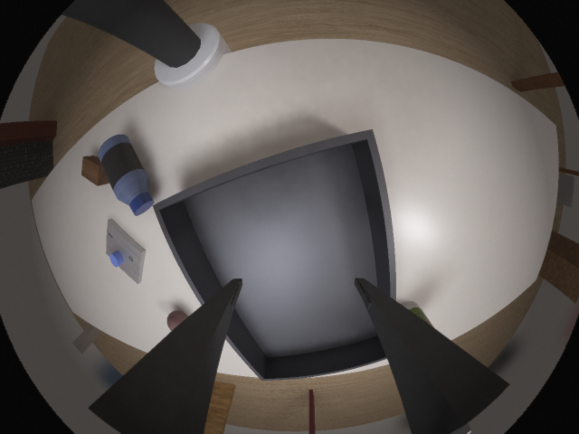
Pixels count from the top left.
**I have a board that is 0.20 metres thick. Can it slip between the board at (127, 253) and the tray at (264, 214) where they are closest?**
No.

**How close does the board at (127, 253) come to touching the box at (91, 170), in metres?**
0.06 metres.

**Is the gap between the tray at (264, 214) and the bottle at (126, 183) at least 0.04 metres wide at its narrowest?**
No.

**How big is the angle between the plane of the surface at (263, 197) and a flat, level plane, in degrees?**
0°.

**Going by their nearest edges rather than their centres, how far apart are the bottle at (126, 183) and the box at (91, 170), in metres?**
0.02 metres.

